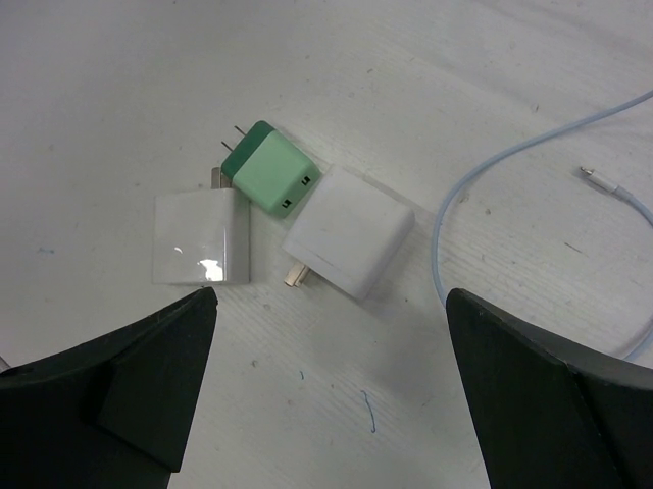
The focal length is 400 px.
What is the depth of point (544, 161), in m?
0.224
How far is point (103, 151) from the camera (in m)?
0.293
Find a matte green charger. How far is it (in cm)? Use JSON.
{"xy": [266, 165], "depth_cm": 23.3}
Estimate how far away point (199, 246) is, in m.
0.235
